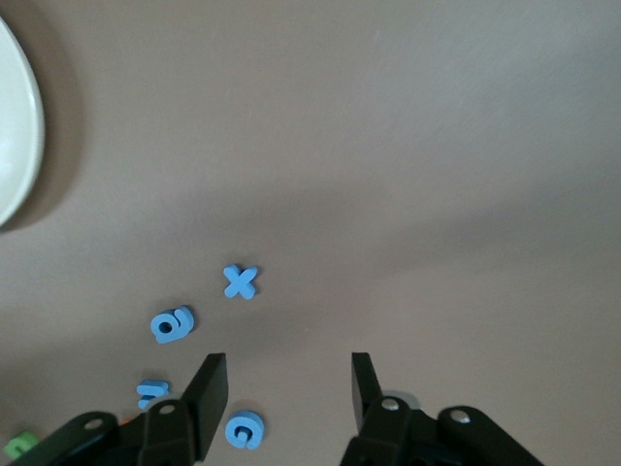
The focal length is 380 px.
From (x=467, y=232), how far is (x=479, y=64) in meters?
0.113

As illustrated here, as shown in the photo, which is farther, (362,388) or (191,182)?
(191,182)

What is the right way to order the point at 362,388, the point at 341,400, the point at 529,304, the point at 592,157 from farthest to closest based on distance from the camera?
1. the point at 341,400
2. the point at 529,304
3. the point at 592,157
4. the point at 362,388

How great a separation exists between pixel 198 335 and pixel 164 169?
0.441ft

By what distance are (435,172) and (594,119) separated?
10.7cm

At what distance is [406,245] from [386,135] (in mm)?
80

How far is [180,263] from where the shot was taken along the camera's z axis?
293 mm

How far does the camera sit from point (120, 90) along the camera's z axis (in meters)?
0.268

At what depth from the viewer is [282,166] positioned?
270 millimetres

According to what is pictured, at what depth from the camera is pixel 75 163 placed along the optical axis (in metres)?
0.282

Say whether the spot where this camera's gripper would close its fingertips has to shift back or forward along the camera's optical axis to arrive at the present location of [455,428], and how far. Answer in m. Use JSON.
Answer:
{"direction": "back", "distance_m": 0.063}

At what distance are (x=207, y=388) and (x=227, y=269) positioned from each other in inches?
6.17

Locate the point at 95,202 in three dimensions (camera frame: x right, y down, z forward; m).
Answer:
(-0.168, -0.025, 0.288)

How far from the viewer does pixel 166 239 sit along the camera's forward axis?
0.950 ft

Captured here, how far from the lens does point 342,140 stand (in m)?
0.262

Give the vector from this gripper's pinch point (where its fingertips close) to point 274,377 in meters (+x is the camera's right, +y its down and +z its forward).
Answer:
(-0.021, 0.057, 0.144)

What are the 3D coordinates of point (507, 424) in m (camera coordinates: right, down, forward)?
(0.157, 0.153, 0.298)

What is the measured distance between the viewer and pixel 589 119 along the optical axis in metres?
0.246

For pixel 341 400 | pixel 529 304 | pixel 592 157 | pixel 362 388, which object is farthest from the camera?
pixel 341 400

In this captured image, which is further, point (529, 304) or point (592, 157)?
point (529, 304)

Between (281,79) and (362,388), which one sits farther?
(281,79)

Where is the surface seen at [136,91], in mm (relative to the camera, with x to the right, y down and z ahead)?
(-127, -102, 267)

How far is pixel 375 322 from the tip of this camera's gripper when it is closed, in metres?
0.139

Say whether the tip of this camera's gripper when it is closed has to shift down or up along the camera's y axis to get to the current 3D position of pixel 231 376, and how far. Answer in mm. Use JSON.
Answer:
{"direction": "down", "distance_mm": 58}

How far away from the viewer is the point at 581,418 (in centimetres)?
29.2

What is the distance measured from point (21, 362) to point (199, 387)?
11.75 inches

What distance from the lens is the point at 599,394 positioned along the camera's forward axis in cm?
28.6
